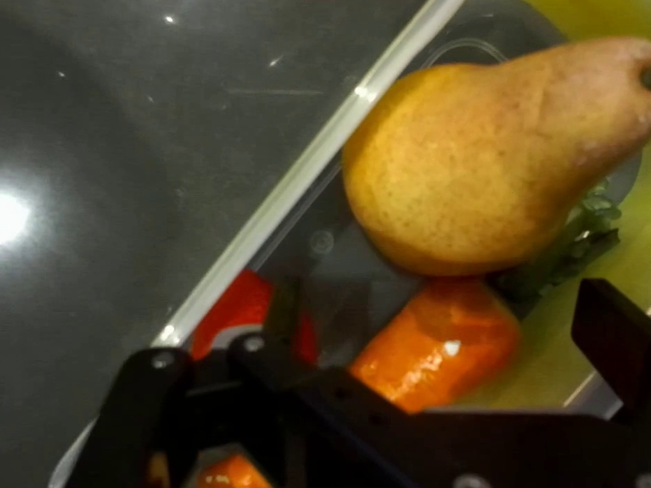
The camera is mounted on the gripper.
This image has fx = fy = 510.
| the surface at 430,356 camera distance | 163 mm |
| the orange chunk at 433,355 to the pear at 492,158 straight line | 74 mm |
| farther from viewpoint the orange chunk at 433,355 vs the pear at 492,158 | the orange chunk |
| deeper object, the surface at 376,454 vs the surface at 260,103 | the surface at 260,103 |
